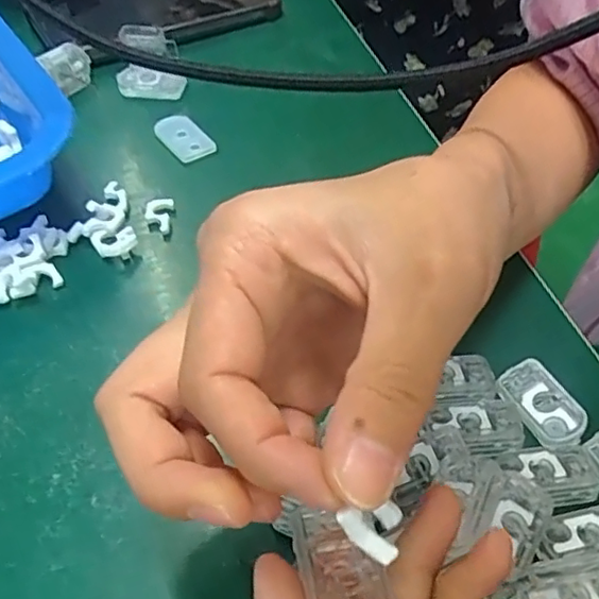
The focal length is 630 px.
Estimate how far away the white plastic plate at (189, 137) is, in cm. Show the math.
Edge pixels: (163, 118), (204, 159)
Actual size ≈ 3.1 cm
Size in the image = sqrt((204 - 163)^2 + (159 - 118)^2) = 58 px
Distance = focal length * actual size / size in the image = 630 * 3.1 / 58 = 33.7 cm
